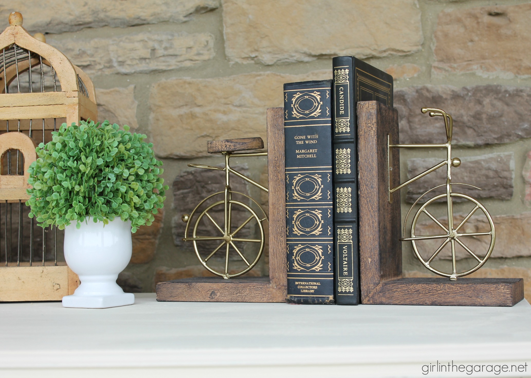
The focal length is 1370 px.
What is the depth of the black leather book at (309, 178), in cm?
129.2
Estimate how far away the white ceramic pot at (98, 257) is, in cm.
131.2
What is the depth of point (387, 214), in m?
1.287
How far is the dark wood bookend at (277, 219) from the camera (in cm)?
131.8
